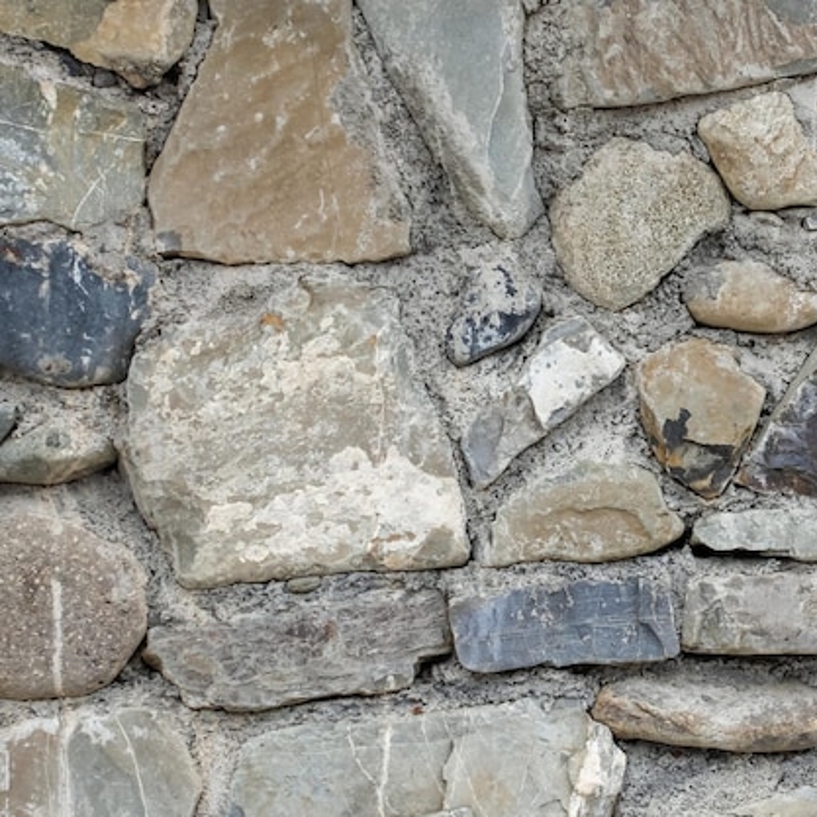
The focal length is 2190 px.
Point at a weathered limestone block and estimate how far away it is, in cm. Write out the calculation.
Position in the image: (294, 443)
Endpoints: (130, 408), (455, 479)
Apparent span = √((455 − 130)² + (479 − 408)²) = 333 px
Real span ≈ 29.8 cm
Depth = focal length × real span ÷ apparent span = 2190 × 29.8 ÷ 333 = 196.0 cm
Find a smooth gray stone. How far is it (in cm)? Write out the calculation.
Position in the image: (304, 653)
Endpoints: (151, 665), (449, 633)
Apparent span = √((449 − 151)² + (665 − 633)²) = 300 px
Real span ≈ 27.0 cm
Depth = focal length × real span ÷ apparent span = 2190 × 27.0 ÷ 300 = 197.1 cm
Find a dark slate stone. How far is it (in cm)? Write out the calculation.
Position in the image: (565, 625)
Endpoints: (453, 631), (672, 620)
Apparent span = √((672 − 453)² + (631 − 620)²) = 219 px
Real span ≈ 20.1 cm
Depth = focal length × real span ÷ apparent span = 2190 × 20.1 ÷ 219 = 201.0 cm
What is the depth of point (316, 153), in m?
1.96
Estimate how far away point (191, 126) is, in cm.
194.2
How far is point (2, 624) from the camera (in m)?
1.93
